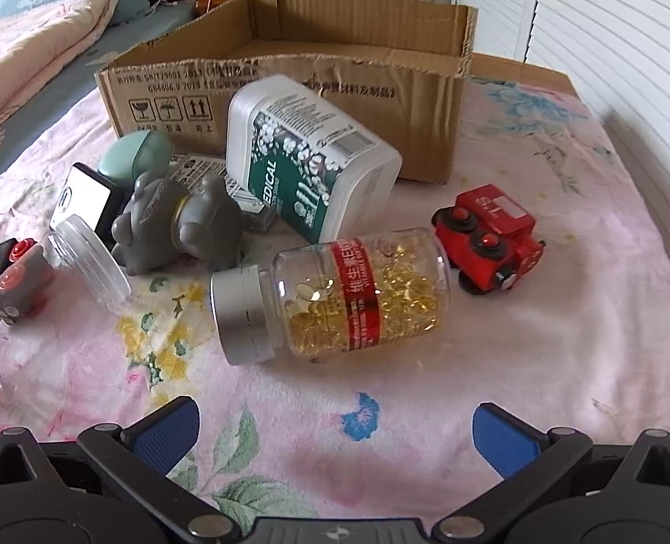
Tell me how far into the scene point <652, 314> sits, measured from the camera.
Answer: 18.9 cm
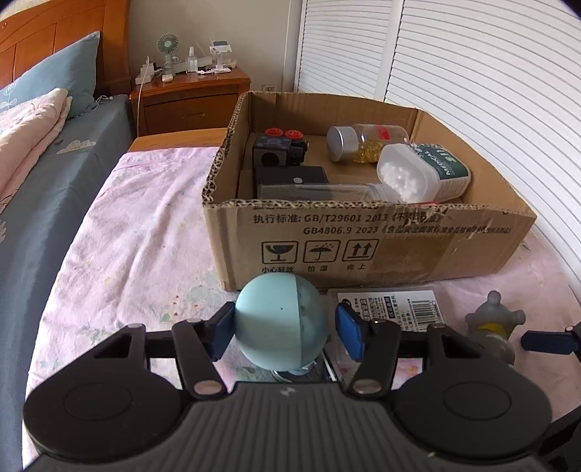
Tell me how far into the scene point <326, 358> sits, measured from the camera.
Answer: 15.0 cm
